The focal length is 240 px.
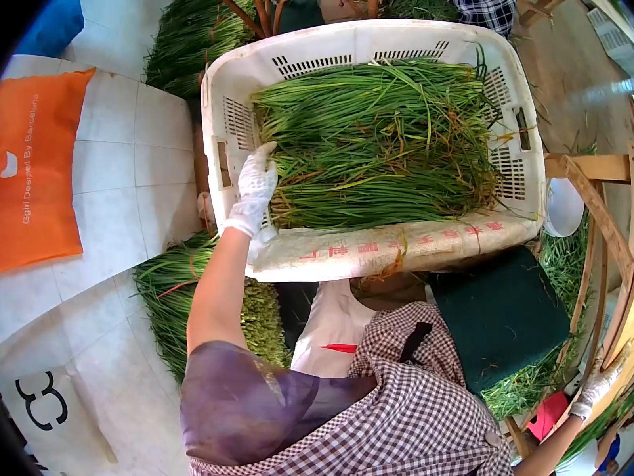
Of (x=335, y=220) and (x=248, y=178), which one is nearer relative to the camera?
(x=248, y=178)

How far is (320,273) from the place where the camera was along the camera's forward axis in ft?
1.394

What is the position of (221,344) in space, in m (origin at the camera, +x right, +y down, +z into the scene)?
(-0.112, 0.121, 0.247)

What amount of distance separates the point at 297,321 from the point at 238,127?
0.683m

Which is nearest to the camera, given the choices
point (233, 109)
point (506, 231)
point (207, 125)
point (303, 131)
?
point (506, 231)

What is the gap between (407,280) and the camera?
79.4 centimetres

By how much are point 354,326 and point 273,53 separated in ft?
2.016

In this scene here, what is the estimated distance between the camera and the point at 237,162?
51.4cm

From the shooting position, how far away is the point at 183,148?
73.1cm

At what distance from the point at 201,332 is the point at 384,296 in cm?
61.9

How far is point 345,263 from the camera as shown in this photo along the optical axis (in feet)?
1.367

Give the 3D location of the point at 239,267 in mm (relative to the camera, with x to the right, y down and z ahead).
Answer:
(-127, 48, 386)

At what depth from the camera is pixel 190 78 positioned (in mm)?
680

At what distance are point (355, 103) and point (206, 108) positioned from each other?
1.117 ft

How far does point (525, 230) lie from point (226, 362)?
54.6 centimetres

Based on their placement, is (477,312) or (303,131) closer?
(477,312)

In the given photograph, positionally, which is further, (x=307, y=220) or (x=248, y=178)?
(x=307, y=220)

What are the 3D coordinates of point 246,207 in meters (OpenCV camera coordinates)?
(-0.119, -0.051, 0.396)

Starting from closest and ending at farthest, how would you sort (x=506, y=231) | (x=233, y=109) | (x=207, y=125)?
(x=506, y=231) < (x=207, y=125) < (x=233, y=109)

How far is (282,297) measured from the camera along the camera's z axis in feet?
3.044

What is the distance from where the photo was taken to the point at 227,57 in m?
0.375

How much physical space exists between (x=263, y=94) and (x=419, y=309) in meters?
0.639

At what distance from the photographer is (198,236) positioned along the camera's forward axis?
0.685m
